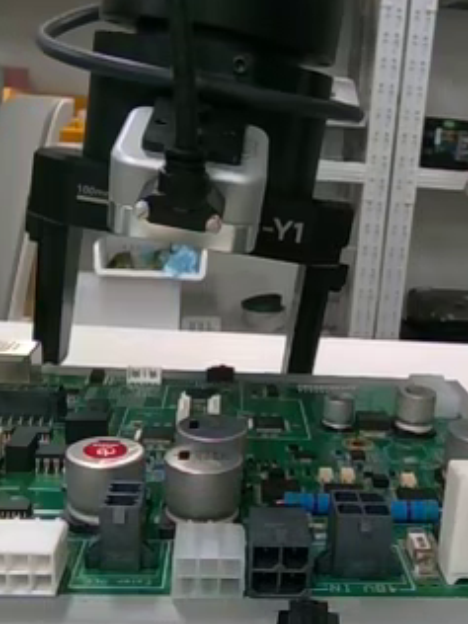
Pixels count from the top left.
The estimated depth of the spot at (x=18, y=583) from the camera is 15.2 centimeters.
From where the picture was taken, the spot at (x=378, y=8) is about 235.0 centimeters away.
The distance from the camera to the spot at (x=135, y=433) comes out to 23.4 centimeters.
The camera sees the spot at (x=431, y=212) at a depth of 278.0 centimeters.
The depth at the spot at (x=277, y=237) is 27.0 centimeters.
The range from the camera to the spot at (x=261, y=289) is 285.6 centimeters.
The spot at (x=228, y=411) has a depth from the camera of 25.3 centimeters.
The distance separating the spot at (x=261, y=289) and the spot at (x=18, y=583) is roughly 271.1 centimeters.
